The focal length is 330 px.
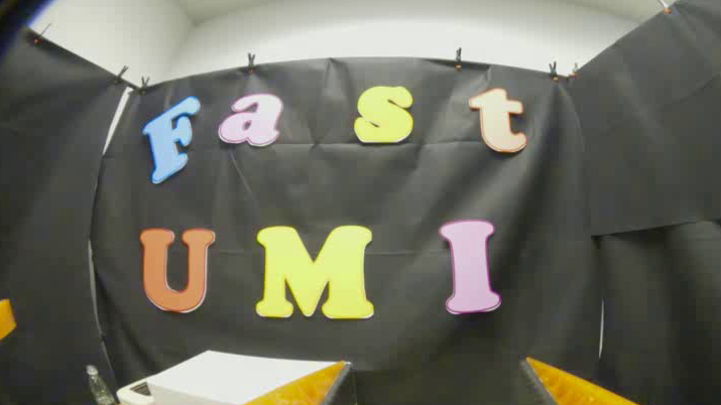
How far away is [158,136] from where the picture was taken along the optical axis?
1.068 meters

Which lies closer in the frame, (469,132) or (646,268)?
(646,268)

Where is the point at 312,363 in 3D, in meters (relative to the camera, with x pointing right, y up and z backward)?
(-0.164, -0.523, -0.838)

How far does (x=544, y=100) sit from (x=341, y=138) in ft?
2.472

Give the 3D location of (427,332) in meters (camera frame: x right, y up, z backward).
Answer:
(0.186, -0.436, -0.867)

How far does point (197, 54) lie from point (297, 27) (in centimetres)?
59.6

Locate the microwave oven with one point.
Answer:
(209, 386)

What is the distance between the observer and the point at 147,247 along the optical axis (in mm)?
934

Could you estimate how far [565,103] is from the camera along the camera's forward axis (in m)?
0.979

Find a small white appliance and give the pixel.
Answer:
(136,403)

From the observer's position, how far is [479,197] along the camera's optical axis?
37.80 inches

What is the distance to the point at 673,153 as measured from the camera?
1.681 ft

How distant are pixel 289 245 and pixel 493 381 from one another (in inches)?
31.95

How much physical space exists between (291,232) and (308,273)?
0.511ft

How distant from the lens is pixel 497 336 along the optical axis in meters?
0.839

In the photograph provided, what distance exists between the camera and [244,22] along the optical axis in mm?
1605

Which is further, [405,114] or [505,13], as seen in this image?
[505,13]

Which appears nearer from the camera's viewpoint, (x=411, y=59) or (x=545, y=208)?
(x=545, y=208)

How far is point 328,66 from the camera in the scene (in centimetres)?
117.4
